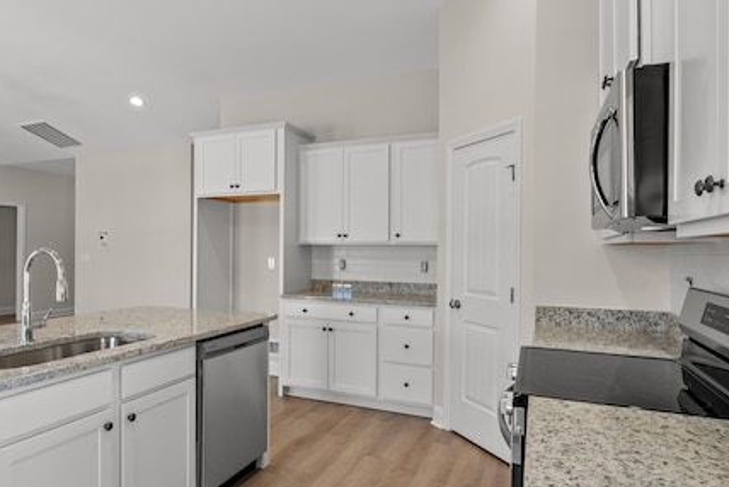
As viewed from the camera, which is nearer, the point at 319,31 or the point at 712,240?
the point at 712,240

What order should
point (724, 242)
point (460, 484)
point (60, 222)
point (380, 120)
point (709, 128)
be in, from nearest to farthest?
point (709, 128) → point (724, 242) → point (460, 484) → point (380, 120) → point (60, 222)

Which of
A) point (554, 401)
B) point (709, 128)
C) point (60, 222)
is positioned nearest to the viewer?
point (709, 128)

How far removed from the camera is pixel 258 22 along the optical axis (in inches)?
153

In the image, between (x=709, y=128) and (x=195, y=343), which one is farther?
(x=195, y=343)

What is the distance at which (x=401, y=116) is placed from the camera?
14.8 feet

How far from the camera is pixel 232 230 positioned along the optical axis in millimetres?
5237

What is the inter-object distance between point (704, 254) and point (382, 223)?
2456 mm

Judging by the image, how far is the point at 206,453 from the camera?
2.33 m

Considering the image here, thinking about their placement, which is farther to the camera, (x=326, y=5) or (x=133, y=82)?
(x=133, y=82)

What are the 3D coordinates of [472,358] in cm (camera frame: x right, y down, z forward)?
(71, 78, 333)

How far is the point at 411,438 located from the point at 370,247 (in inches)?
68.5

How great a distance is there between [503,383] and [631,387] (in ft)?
5.12

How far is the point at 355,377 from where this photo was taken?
13.1 ft

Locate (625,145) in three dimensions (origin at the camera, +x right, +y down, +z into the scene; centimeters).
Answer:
(62, -23, 122)

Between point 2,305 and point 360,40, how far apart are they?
8.62m

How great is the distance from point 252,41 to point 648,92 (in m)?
3.66

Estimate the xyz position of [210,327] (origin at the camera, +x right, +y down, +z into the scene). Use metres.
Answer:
(-0.80, 0.44, 2.40)

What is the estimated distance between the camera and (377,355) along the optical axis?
392 cm

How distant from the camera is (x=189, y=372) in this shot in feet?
7.30

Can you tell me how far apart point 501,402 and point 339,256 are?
305 centimetres

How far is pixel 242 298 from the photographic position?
5224 millimetres

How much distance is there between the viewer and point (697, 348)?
166cm
